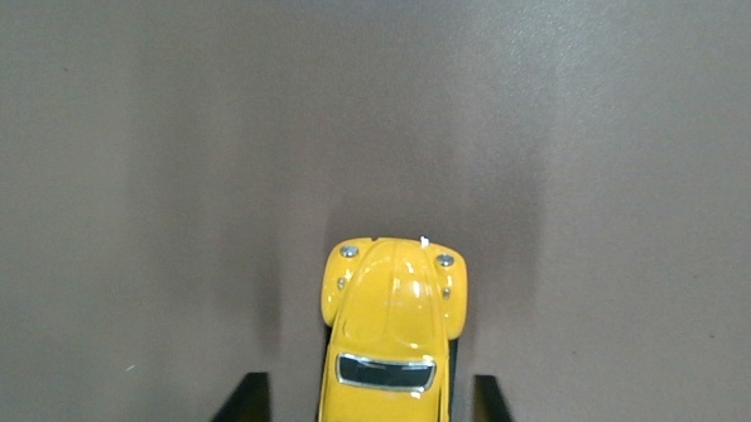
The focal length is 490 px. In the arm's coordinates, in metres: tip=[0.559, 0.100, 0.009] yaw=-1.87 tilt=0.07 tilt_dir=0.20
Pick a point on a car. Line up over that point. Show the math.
Car: at (385, 392)
Going straight down, the gripper lands at: (374, 395)
Error right in the picture ≈ 0.005 m
Error up in the picture ≈ 0.010 m
Picture right, in the arm's axes = (cos(yaw), sin(yaw)) = (cos(-1.87), sin(-1.87)) = (-0.295, -0.956)
Picture up, in the arm's axes = (-sin(yaw), cos(yaw)) = (0.956, -0.295)
Move = error right × picture right + error up × picture up = 0.005 × (-0.295, -0.956) + 0.010 × (0.956, -0.295) = (0.008, -0.008) m
New position = tip + move = (0.559, 0.100) + (0.008, -0.008) = (0.567, 0.092) m
Distance to move = √(0.008² + (-0.008)²) = 0.011 m
Lined up already (within 0.02 m)? 0.011 < 0.02, so yes
